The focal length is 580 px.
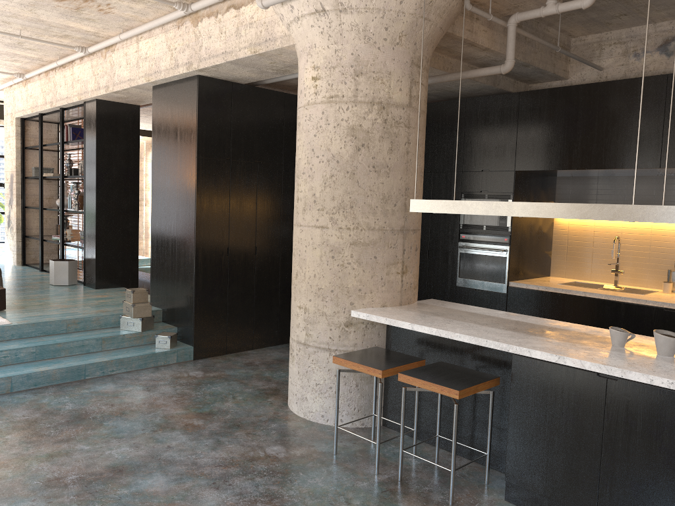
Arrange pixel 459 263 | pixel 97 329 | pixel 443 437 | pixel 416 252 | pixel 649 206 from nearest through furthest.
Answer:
pixel 649 206
pixel 443 437
pixel 416 252
pixel 97 329
pixel 459 263

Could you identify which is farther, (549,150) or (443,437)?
(549,150)

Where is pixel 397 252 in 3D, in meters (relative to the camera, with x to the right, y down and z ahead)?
(0.46, -0.01, 4.55)

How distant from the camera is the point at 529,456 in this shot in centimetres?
337

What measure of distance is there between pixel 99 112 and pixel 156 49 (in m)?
1.92

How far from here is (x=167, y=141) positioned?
21.5ft

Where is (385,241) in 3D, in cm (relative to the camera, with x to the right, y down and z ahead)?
(37, -9, 449)

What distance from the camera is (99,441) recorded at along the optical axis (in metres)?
4.14

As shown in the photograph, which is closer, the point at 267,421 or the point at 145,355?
the point at 267,421

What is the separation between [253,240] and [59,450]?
3.26 m

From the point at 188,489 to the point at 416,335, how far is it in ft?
6.20

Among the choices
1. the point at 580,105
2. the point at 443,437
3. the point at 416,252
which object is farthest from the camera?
the point at 580,105

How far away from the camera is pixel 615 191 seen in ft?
21.7

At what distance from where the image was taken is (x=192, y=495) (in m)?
3.43

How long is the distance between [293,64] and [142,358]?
10.6 feet

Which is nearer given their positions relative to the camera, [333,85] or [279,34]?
[333,85]

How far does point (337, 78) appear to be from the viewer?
4.39 meters

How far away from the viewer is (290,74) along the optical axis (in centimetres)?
587

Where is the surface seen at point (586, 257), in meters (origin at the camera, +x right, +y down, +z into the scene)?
(2.92, 0.06, 6.85)

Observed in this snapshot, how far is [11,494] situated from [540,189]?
5880mm

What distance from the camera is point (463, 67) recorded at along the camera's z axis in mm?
6310

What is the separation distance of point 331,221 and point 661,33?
4.42 m

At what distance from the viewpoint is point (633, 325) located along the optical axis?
555 centimetres
